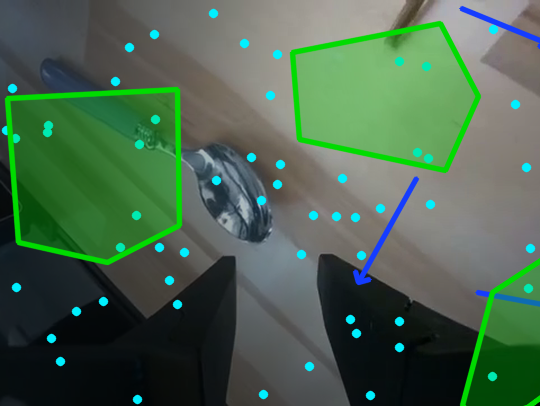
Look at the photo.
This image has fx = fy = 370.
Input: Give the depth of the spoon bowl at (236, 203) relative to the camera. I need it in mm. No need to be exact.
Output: Roughly 137 mm.
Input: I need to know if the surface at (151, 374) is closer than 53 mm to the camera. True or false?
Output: True.
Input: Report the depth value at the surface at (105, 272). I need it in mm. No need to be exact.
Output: Estimated at 256 mm.
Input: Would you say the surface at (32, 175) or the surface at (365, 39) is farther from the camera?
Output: Probably the surface at (32, 175).
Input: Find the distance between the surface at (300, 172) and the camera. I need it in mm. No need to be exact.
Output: 139 mm or so.
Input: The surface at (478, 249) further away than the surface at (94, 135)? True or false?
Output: False.
